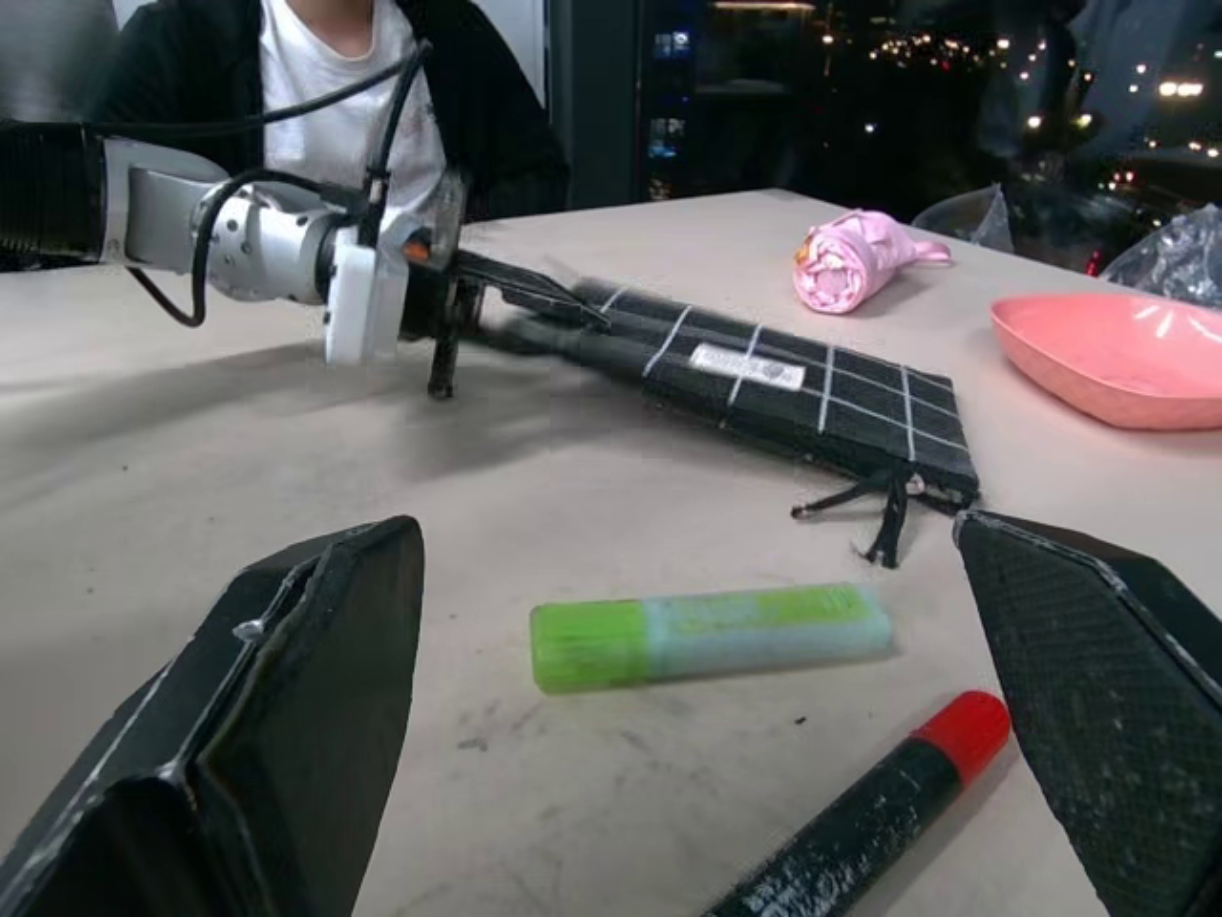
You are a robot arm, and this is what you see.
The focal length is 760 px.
Need to know how long the lime-green highlighter is before moving on. Roughly is fine. -> 11 centimeters
Width of the lime-green highlighter greater than 6.4 centimeters? Yes or no? -> no
